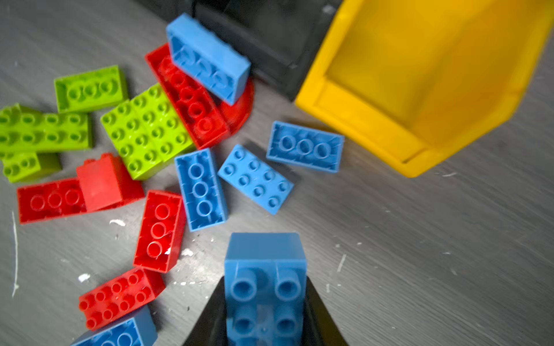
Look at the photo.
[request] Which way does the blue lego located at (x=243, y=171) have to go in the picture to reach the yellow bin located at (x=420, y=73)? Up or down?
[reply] up
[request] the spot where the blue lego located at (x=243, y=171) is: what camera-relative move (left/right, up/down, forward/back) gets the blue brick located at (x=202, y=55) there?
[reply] right 28 mm, then down 83 mm, then forward 28 mm
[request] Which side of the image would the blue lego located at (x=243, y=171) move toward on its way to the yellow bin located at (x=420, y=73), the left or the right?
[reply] right
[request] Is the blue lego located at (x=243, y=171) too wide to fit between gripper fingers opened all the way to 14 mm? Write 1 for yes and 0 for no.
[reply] 1
